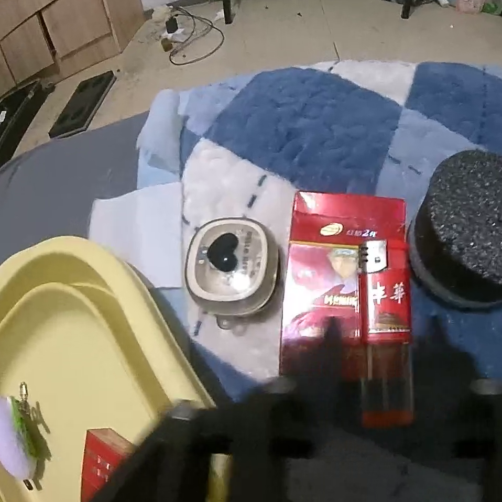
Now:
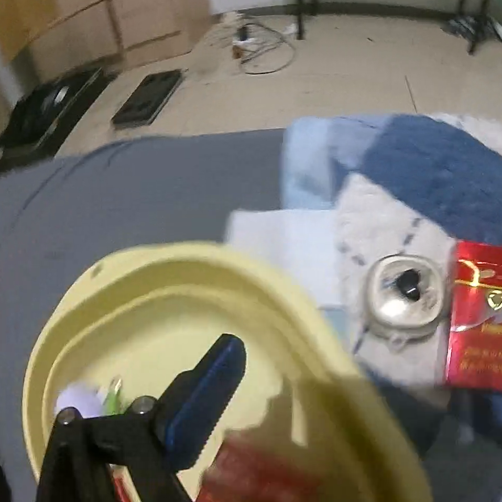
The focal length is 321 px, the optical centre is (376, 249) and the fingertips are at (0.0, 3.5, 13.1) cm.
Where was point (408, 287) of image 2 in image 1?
[221, 255]
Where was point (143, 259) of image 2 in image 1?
[19, 262]
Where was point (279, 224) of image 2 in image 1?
[131, 205]
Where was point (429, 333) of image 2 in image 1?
[260, 310]
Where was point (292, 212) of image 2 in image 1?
[142, 191]
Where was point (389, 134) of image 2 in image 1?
[246, 92]
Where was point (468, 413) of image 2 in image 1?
[331, 405]
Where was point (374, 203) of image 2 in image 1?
[220, 166]
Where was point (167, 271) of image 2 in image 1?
[37, 270]
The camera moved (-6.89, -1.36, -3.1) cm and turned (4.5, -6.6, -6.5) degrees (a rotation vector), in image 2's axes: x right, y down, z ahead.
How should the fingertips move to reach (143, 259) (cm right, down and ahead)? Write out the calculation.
In image 1: (19, 262)
Lens distortion: too large to triangulate
Estimated depth ≈ 15.8 cm
Right of the camera ≈ -14.3 cm
Down from the camera ≈ 0.6 cm
Offset = (right, down, depth) - fingertips = (-14.3, 0.6, 15.8) - (0.0, 3.5, 13.1) = (-14.3, -2.9, 2.7) cm
Between the fingers? no
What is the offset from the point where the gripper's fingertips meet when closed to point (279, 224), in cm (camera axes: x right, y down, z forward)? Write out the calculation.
In image 1: (131, 205)
Lens distortion: too large to triangulate
Estimated depth ≈ 20.9 cm
Right of the camera ≈ -6.6 cm
Down from the camera ≈ -1.7 cm
Offset = (right, down, depth) - fingertips = (-6.6, -1.7, 20.9) - (0.0, 3.5, 13.1) = (-6.6, -5.2, 7.8) cm
Between the fingers? no
